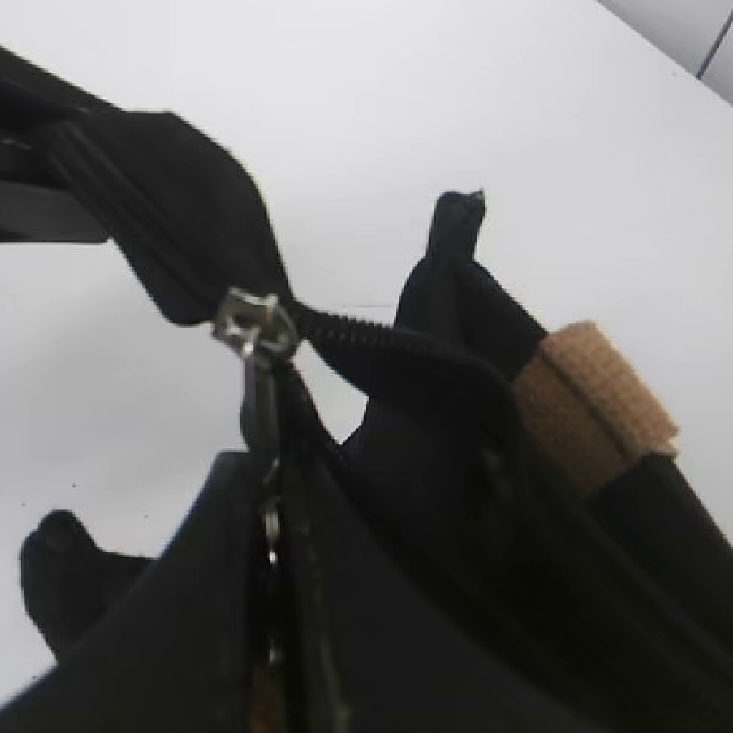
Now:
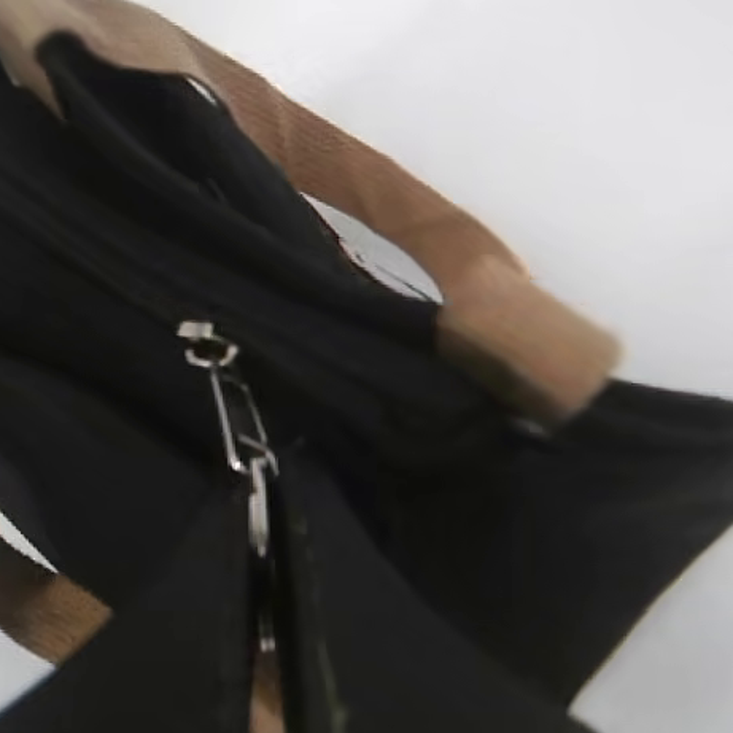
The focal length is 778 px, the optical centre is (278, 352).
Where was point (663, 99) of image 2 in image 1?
out of view
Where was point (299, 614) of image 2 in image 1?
on the gripper
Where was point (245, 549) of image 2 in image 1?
on the gripper
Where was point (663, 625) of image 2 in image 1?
out of view
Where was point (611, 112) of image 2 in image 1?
out of view
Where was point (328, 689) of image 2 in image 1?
on the gripper
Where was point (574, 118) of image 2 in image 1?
out of view
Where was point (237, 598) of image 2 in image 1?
on the gripper
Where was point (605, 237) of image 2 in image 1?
out of view
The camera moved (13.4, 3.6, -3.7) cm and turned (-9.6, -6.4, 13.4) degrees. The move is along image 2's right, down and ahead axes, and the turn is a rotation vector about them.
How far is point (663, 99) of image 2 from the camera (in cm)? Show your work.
Same point in image 1: out of view, so can't triangulate
Estimated depth ~ 30.8 cm
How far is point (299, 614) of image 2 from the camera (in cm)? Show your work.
Same point in image 1: it moves with the camera, so can't triangulate
Estimated depth ~ 7.8 cm
